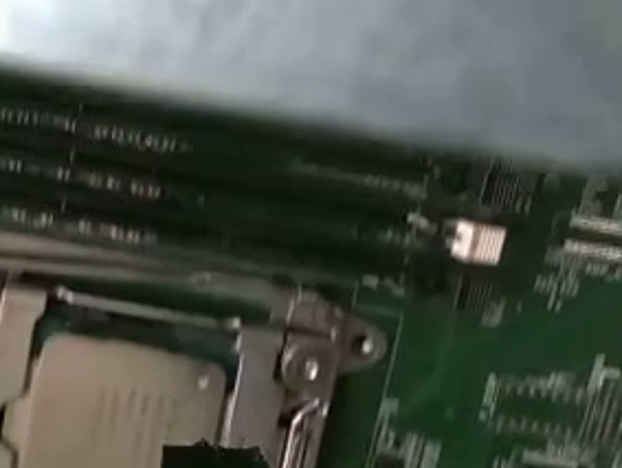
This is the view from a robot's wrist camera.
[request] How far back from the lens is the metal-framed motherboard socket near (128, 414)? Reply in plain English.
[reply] In camera coordinates, the metal-framed motherboard socket near (128, 414) has a depth of 18.2 cm.
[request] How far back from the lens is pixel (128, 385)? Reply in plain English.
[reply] In camera coordinates, pixel (128, 385) has a depth of 18.1 cm.
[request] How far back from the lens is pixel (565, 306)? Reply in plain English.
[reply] In camera coordinates, pixel (565, 306) has a depth of 20.0 cm.
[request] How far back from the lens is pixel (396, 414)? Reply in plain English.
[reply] In camera coordinates, pixel (396, 414) has a depth of 20.0 cm.
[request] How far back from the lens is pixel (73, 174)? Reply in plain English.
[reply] In camera coordinates, pixel (73, 174) has a depth of 17.6 cm.
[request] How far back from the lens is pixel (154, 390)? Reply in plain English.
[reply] In camera coordinates, pixel (154, 390) has a depth of 18.2 cm.
